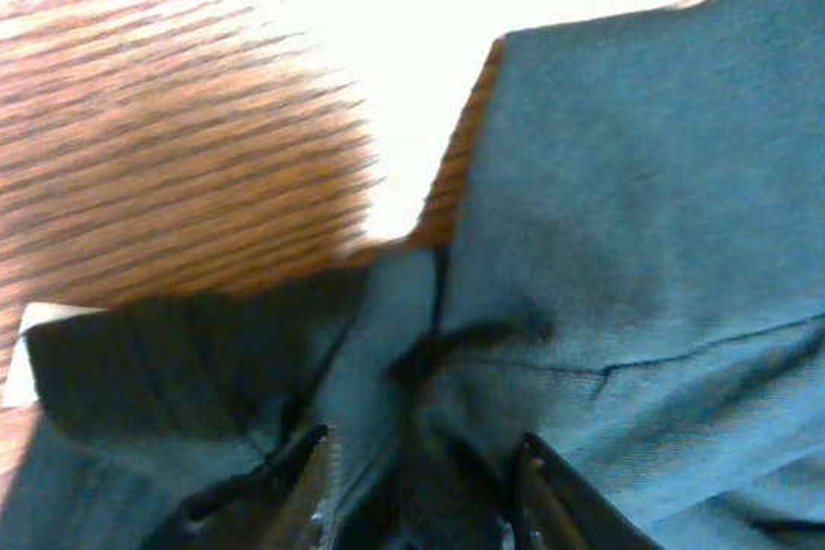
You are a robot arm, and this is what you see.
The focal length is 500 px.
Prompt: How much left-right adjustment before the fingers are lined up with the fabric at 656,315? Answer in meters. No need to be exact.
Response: Probably 0.06 meters to the right.

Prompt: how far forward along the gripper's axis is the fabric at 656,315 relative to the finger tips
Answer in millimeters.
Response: About 32 millimeters.

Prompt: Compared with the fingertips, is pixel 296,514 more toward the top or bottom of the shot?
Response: Pixel 296,514 is nearer the bottom of the shot than the fingertips.

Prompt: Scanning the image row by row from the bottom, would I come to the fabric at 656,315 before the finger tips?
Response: No.

